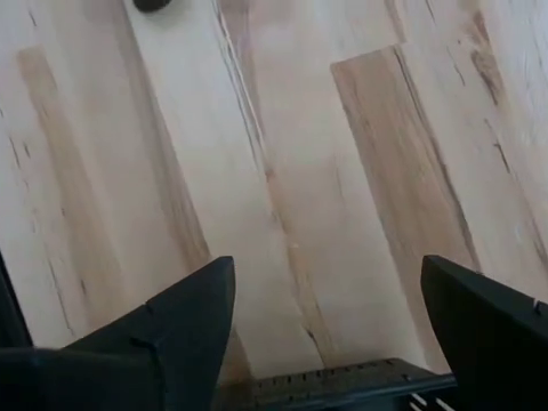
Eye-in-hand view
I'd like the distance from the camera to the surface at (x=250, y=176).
7.4 inches
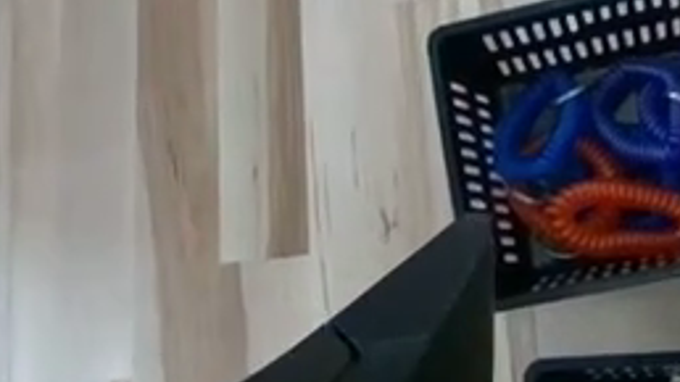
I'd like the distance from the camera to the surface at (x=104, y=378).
17.1 inches
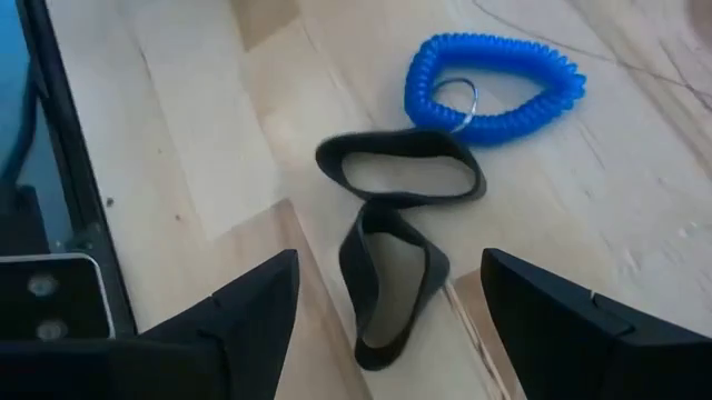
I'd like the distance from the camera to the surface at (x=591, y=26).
4.7 inches
